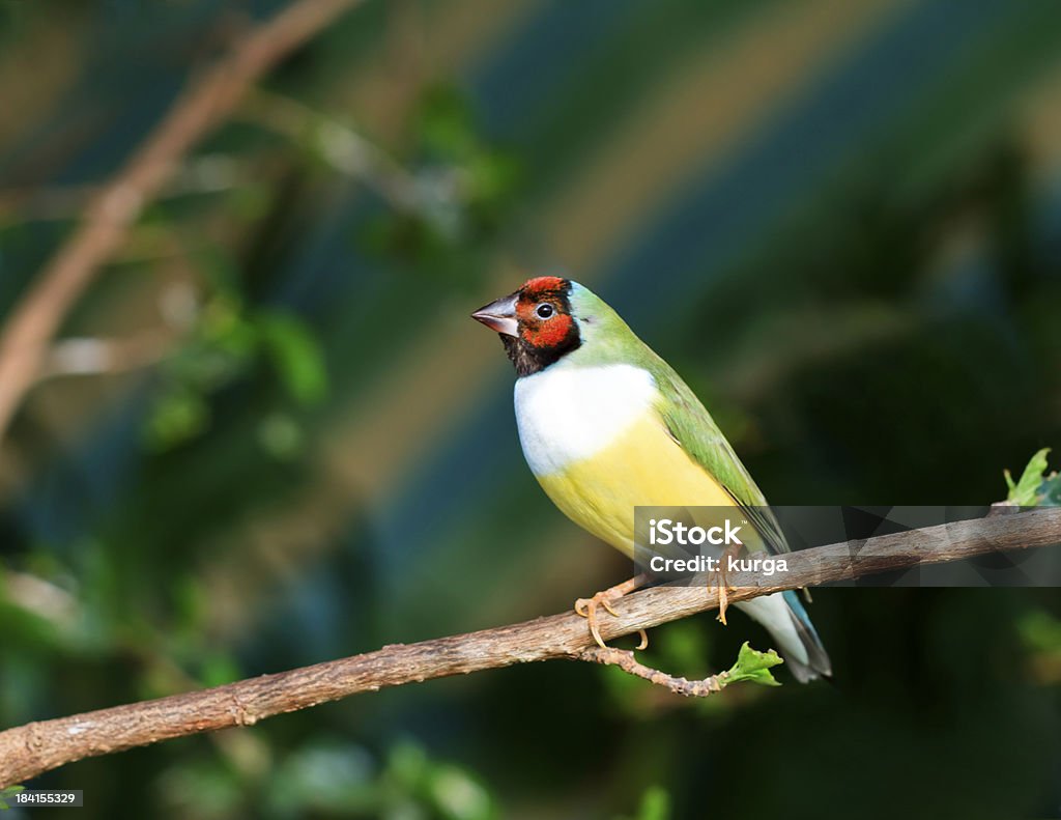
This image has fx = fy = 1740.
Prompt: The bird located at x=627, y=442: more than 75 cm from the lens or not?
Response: No.

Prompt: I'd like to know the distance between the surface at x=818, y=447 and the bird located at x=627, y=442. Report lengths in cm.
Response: About 20.6 cm.

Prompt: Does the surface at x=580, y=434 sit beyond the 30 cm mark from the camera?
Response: Yes.

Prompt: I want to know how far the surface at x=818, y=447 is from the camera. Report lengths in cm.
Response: About 61.0 cm.

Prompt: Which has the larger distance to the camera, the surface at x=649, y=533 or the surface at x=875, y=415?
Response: The surface at x=875, y=415.

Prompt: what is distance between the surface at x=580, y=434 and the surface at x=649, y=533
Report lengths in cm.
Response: About 3.5 cm.

